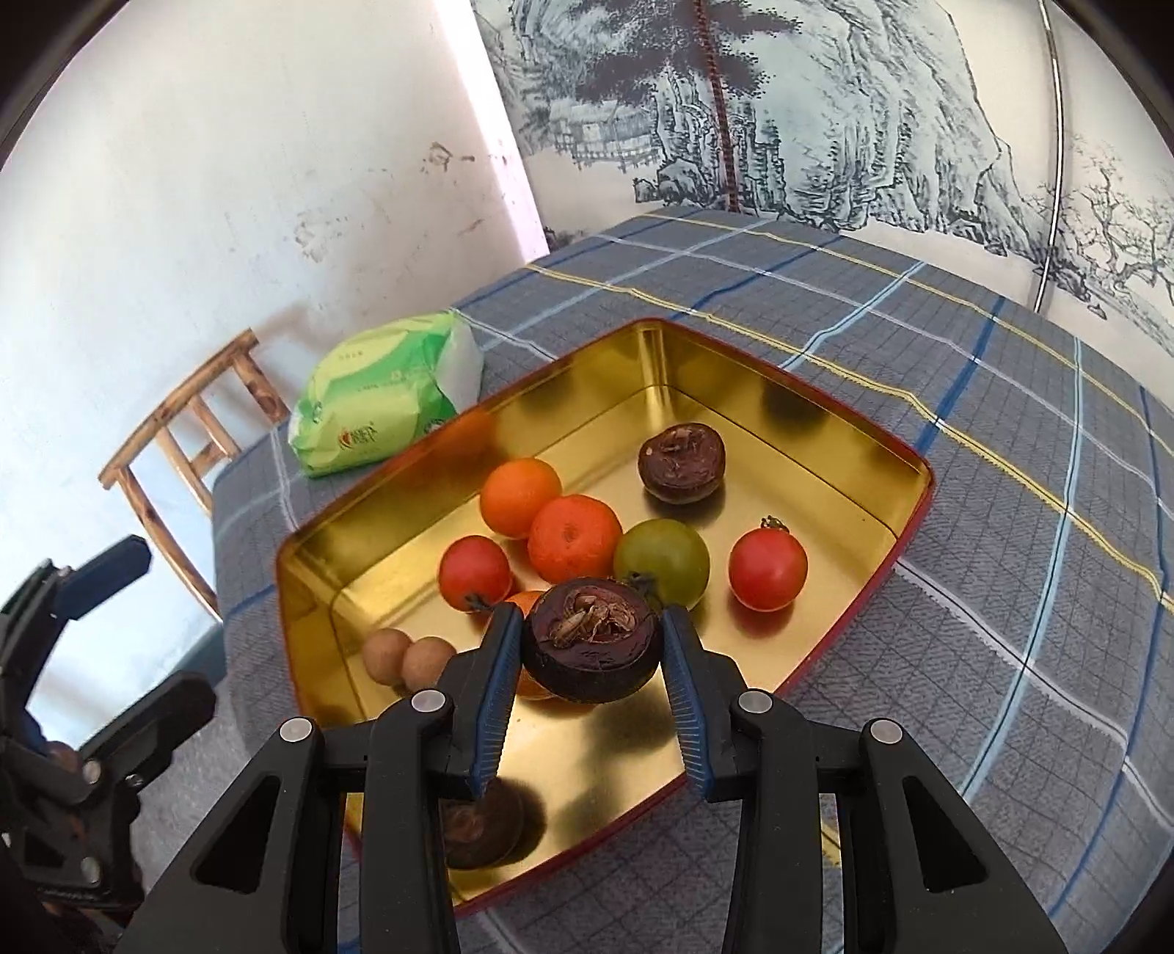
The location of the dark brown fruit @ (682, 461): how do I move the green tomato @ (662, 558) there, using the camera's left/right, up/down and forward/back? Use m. 0.016 to the right, 0.037 up, 0.043 forward
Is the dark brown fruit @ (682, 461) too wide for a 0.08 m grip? No.
